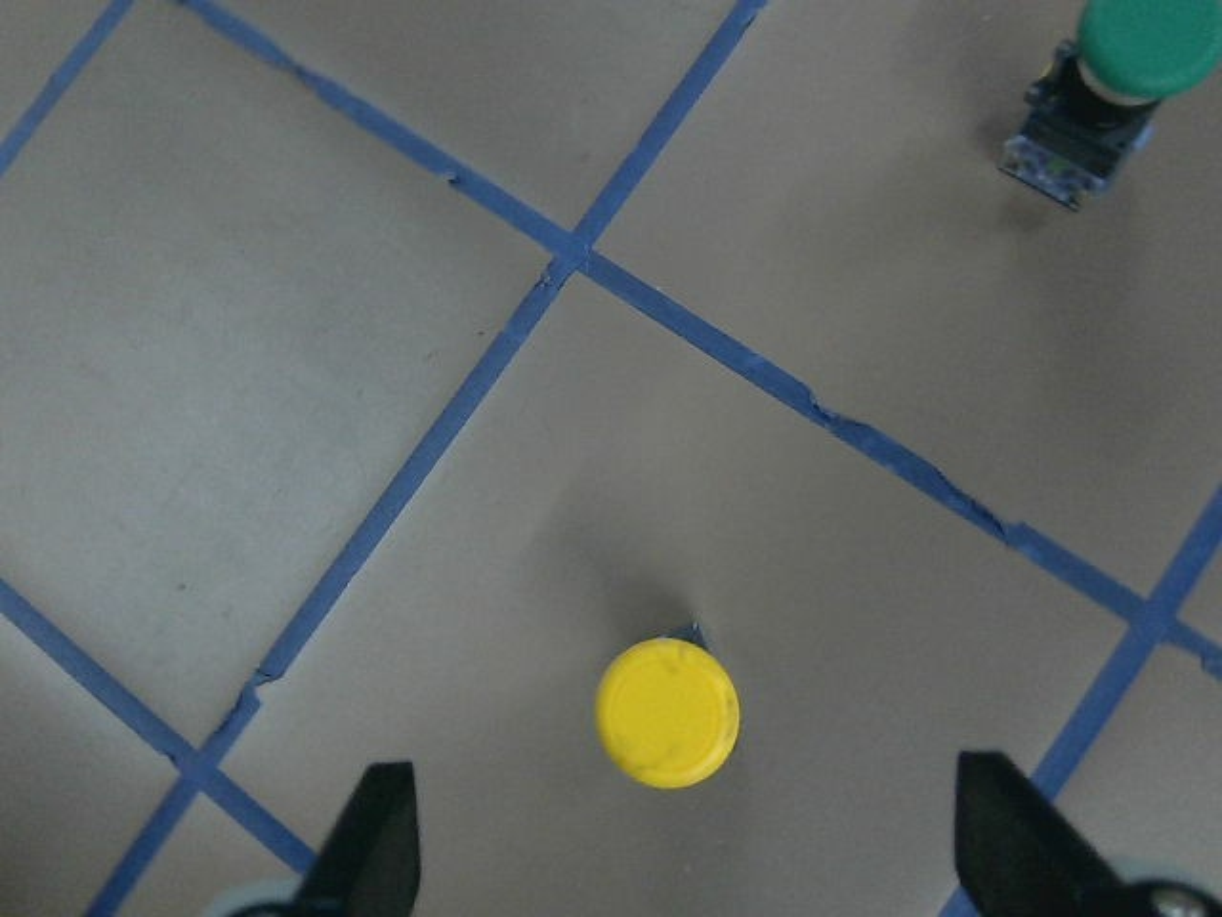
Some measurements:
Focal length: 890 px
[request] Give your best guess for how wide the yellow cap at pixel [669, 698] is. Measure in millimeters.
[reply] 38 millimeters
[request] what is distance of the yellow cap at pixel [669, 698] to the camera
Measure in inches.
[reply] 9.4 inches
